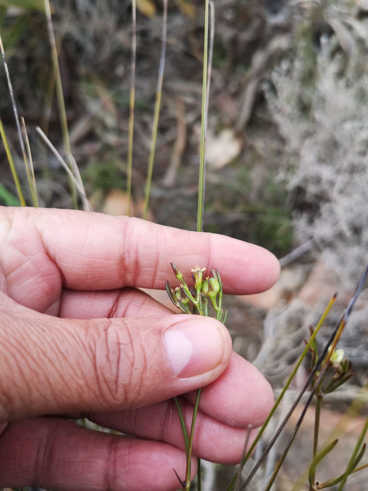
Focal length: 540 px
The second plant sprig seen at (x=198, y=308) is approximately 1.5 cm in width.
